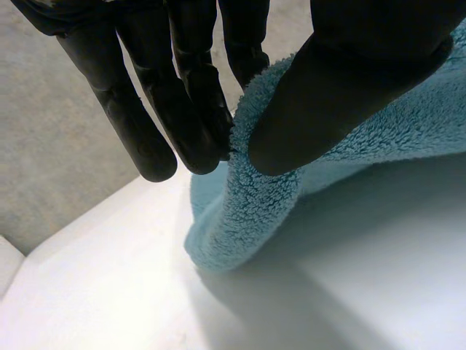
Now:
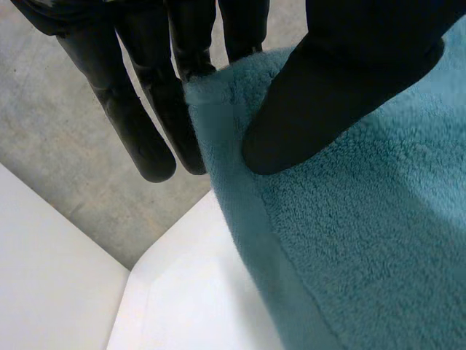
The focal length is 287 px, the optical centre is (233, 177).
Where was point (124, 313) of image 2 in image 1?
[14, 285]
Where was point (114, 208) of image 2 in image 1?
[19, 208]
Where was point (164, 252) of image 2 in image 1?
[53, 245]
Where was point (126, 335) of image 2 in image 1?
[13, 297]
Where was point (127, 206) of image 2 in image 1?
[30, 208]
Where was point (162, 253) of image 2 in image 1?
[52, 246]
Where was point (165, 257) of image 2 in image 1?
[53, 249]
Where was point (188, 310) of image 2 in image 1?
[54, 281]
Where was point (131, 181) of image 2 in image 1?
[36, 190]
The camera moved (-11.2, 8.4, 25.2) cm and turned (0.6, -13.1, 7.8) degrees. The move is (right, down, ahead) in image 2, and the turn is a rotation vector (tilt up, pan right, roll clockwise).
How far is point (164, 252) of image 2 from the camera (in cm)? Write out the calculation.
Same point in image 1: (53, 245)
Lens distortion: small
Without the rotation = (53, 245) rotated by (-0.6, 13.1, -7.8) degrees = (143, 258)
Parallax in x = 143 - 164 = -21 px
Pixels from centre = 143 - 233 = -90 px
Depth = (focal length * move right - pixels from centre * move ahead) / parallax = (287 * (-11.2) - (-90) * 25.2) / (-21) = (-3214.4 - (-2268)) / (-21) = -946.4 / (-21) = 45.1 cm
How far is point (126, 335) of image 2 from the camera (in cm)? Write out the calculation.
Same point in image 1: (13, 297)
Lens distortion: small
Without the rotation = (13, 297) rotated by (-0.6, 13.1, -7.8) degrees = (117, 307)
Parallax in y = 307 - 335 = -28 px
Pixels from centre = 307 - 177 = 130 px
Depth = (focal length * move down - pixels from centre * move ahead) / parallax = (287 * 8.4 - 130 * 25.2) / (-28) = (2410.8 - 3276) / (-28) = -865.2 / (-28) = 30.9 cm
